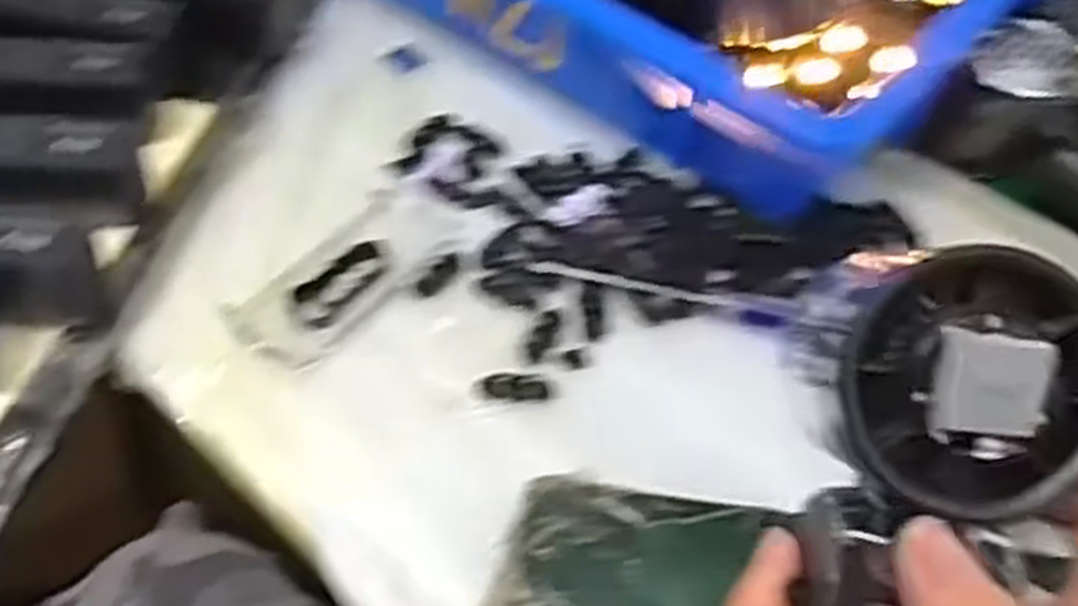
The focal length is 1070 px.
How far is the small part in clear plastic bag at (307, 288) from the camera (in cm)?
46.7
